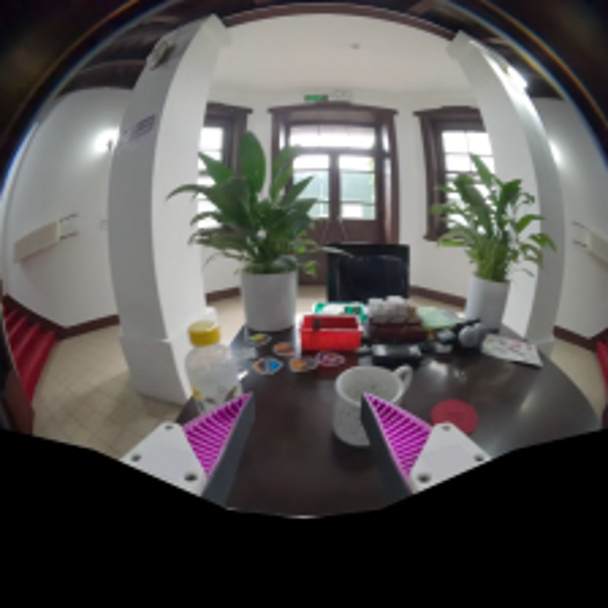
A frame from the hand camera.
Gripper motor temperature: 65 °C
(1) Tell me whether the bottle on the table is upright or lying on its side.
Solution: The bottle is upright.
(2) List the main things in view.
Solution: Mug, bottle, two potted plants, red bin, stickers, red disc, table, windows, door
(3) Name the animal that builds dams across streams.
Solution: Beavers build dams across streams.
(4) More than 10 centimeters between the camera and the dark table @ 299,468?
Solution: yes
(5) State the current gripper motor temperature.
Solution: The gripper motor temperature is 65 °C.
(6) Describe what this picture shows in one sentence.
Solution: A gripper with magenta ridged fingers reaches over a dark table holding a mug, a bottle, potted plants and assorted small items in a white-walled room.
